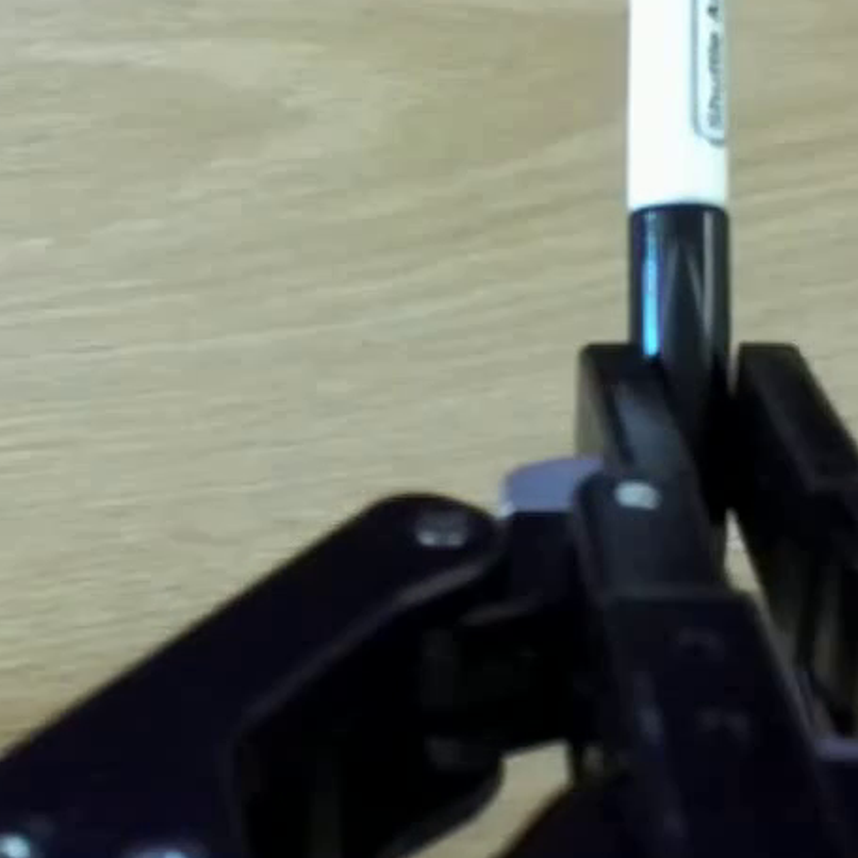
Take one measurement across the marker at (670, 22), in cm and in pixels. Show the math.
Physical size: about 1.2 cm
Endpoints: (629, 23), (723, 22)
Size in the image = sqrt((723 - 629)^2 + (23 - 22)^2) = 94 px
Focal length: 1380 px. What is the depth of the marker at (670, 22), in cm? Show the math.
Distance from the camera = focal length * physical size / size in the image = 1380 * 1.2 / 94 = 17.6 cm
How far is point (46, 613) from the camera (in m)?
0.382
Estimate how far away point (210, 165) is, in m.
0.361
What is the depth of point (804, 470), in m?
0.139
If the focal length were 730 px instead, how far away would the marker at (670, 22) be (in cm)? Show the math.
Distance from the camera = focal length * physical size / size in the image = 730 * 1.2 / 94 = 9.3 cm
